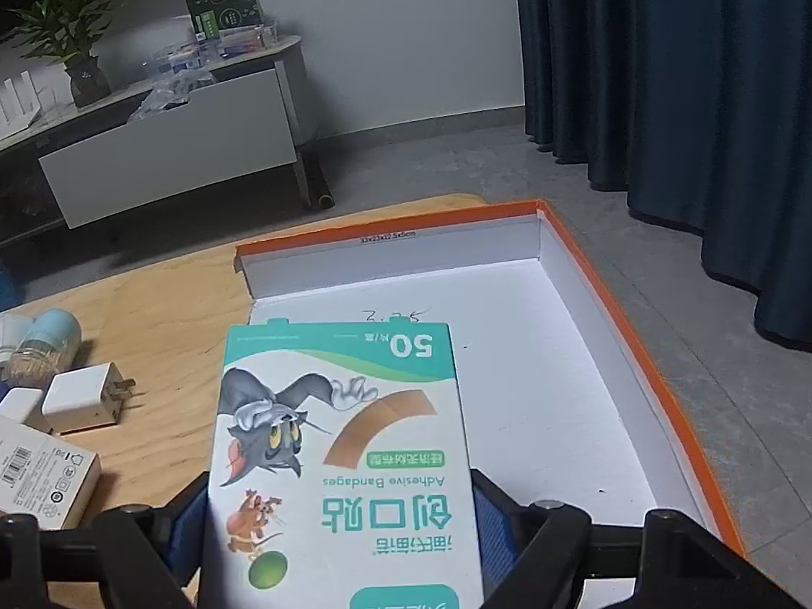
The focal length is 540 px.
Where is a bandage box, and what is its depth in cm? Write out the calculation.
Position in the image: (342, 461)
Opposite edges: (211, 466), (470, 483)
Size in the image = √((470 − 211)² + (483 − 466)²) = 260 px
True size ≈ 6.0 cm
Depth = focal length × true size / size in the image = 540 × 6.0 / 260 = 12.5 cm
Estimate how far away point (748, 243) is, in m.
0.764
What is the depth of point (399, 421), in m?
0.127
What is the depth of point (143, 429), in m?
0.317
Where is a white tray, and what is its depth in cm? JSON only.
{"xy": [609, 353], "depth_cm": 26.1}
